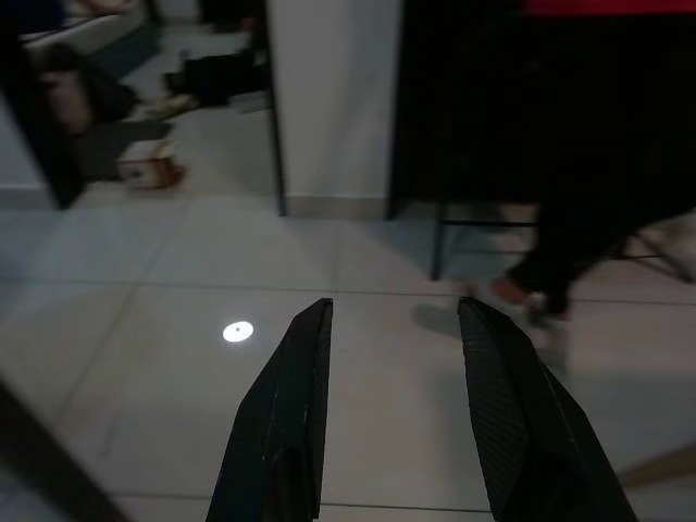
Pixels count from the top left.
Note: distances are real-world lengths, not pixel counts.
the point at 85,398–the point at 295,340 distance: 40.7 in
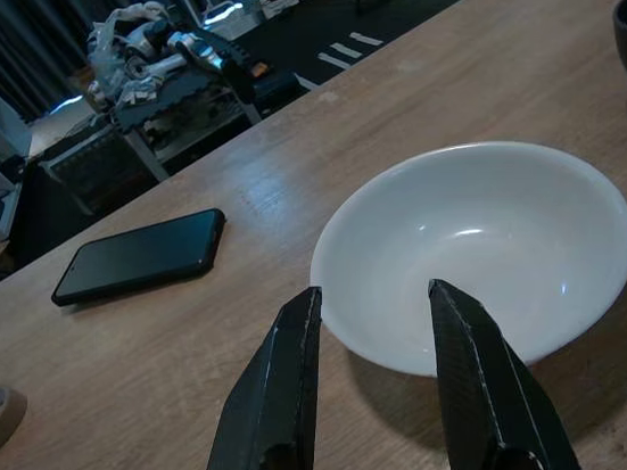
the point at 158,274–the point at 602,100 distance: 14.3 in
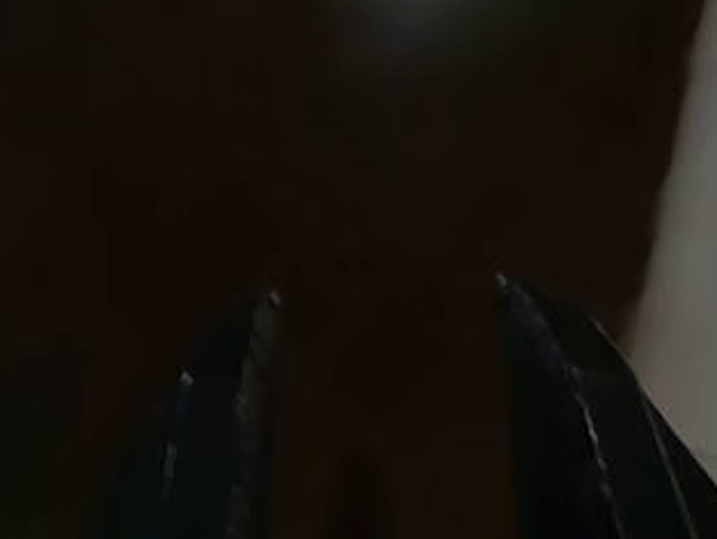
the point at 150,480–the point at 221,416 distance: 0.3 in
